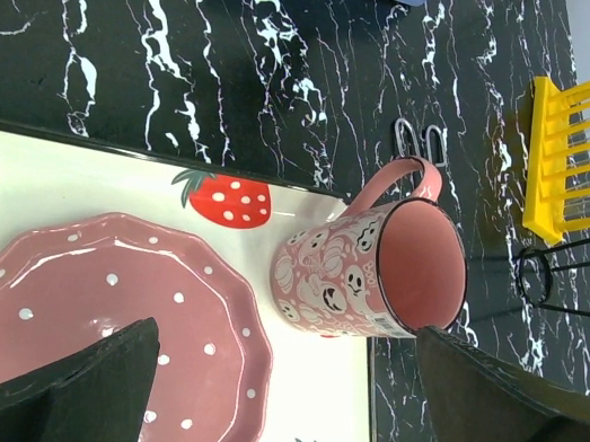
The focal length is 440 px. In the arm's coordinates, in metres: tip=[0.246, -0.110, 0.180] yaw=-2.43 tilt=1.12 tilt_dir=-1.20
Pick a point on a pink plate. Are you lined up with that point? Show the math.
Pink plate: at (69, 284)
Going straight down, the gripper lands at: (144, 334)
Error right in the image ≈ -0.049 m
Error up in the image ≈ 0.028 m
Image right, in the arm's axes = (cos(yaw), sin(yaw)) = (cos(-2.43), sin(-2.43)) = (-0.757, -0.653)
Image up, in the arm's axes = (-sin(yaw), cos(yaw)) = (0.653, -0.757)
Move = error right × image right + error up × image up = -0.049 × (-0.757, -0.653) + 0.028 × (0.653, -0.757) = (0.055, 0.011) m
Goal = tip + move = (0.246, -0.110) + (0.055, 0.011) = (0.301, -0.099) m
Length of the move = √(0.055² + 0.011²) = 0.056 m
Lined up (within 0.02 m)? 0.056 ≥ 0.02, so no
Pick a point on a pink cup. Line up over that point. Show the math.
Pink cup: at (340, 276)
Going straight down, the gripper lands at: (144, 334)
Error right in the image ≈ 0.091 m
Error up in the image ≈ 0.037 m
Image right, in the arm's axes = (cos(yaw), sin(yaw)) = (cos(-2.43), sin(-2.43)) = (-0.757, -0.653)
Image up, in the arm's axes = (-sin(yaw), cos(yaw)) = (0.653, -0.757)
Move = error right × image right + error up × image up = 0.091 × (-0.757, -0.653) + 0.037 × (0.653, -0.757) = (-0.045, -0.087) m
Goal = tip + move = (0.246, -0.110) + (-0.045, -0.087) = (0.201, -0.197) m
Length of the move = √((-0.045)² + (-0.087)²) = 0.098 m
Lined up already (within 0.02 m)? 0.098 ≥ 0.02, so no
